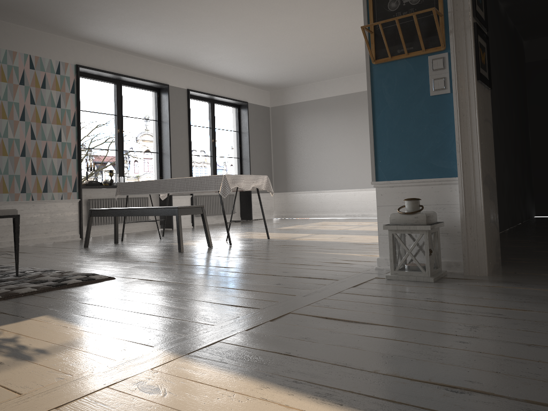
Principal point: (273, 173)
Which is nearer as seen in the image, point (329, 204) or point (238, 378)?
point (238, 378)

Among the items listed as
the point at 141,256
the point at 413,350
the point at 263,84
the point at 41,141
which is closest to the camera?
the point at 413,350

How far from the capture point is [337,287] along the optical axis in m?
2.64

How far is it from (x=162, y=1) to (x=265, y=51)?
2.54 meters

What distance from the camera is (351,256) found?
3.92 meters

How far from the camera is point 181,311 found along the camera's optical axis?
88.1 inches

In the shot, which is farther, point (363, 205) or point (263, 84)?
point (263, 84)

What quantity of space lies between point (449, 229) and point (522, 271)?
0.50 meters

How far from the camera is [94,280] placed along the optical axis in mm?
3154

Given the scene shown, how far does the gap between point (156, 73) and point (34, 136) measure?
2.57 m

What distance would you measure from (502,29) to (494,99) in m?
1.39

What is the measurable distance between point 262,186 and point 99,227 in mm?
3314

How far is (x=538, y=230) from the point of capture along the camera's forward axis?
5.44 metres

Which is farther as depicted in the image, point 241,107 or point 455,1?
point 241,107

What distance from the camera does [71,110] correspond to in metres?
7.05

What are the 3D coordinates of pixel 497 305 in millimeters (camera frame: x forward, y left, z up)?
(2106, -994, -588)

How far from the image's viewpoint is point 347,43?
25.7 feet

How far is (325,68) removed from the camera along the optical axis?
9338 mm

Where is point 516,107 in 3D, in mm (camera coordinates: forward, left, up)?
(6994, -3585, 965)

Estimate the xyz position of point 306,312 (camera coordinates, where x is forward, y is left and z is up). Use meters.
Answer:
(2.11, -0.14, -0.62)

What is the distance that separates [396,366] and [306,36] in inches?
260

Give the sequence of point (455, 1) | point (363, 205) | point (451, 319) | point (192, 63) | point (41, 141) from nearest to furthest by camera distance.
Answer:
point (451, 319), point (455, 1), point (41, 141), point (192, 63), point (363, 205)

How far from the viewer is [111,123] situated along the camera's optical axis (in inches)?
1729
